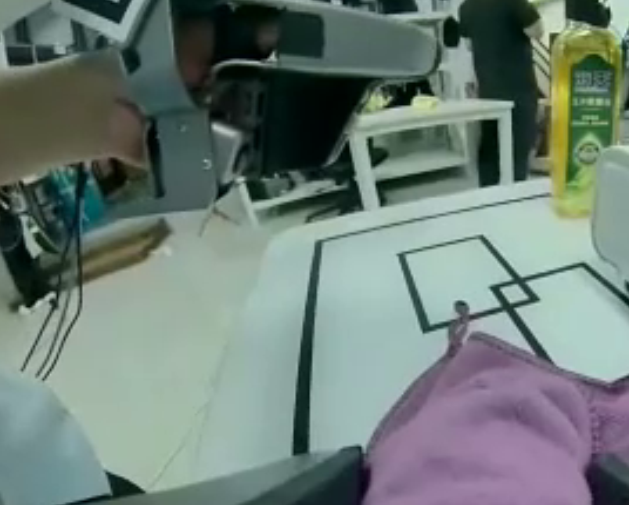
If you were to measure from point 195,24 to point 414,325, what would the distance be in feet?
0.609

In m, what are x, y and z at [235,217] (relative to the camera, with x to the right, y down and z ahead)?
(-0.748, -0.331, 3.598)

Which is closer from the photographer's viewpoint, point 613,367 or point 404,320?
point 613,367

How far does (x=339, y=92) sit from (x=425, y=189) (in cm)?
298.3

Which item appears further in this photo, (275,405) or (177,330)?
(177,330)

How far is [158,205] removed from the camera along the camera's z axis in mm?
205

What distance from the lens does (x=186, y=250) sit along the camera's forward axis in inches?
126.30

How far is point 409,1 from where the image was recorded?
2.626 metres

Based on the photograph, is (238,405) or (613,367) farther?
(238,405)

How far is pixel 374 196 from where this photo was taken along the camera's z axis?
6.004 feet

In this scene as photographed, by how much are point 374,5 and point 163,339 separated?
2.826 m

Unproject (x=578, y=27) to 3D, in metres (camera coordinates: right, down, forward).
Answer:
(0.164, -0.168, 0.179)

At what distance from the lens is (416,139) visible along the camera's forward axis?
356.5 centimetres

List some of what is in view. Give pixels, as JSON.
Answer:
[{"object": "cloth", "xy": [489, 449]}]

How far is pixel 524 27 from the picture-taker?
4.754 ft

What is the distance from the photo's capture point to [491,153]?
1989 millimetres

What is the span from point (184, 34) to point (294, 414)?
0.592ft

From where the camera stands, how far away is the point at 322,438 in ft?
0.474
